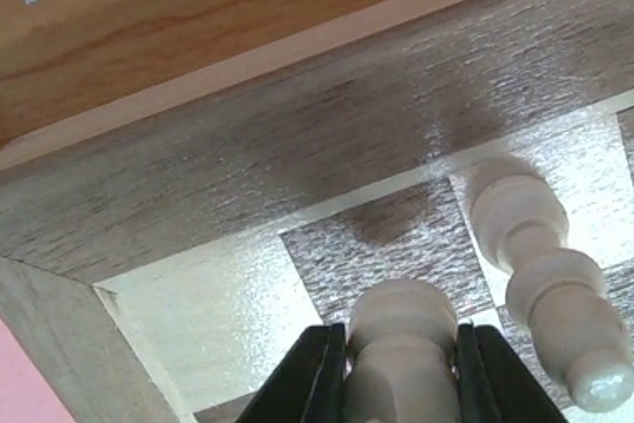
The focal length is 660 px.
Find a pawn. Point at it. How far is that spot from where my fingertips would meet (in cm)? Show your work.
Where the fingertips would meet: at (403, 364), depth ≈ 9.5 cm
Pawn: at (556, 293), depth ≈ 8.8 cm
Ahead = object depth - fingertip depth = 8.8 - 9.5 = -0.7 cm
Right of the fingertips ≈ 2.0 cm
Down from the fingertips ≈ -1.2 cm
Distance = √(ahead² + right² + down²) = √((-0.7)² + 2.0² + (-1.2)²) = 2.4 cm
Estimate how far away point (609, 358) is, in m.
0.08
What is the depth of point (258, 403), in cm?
6.8
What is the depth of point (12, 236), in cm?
10.7
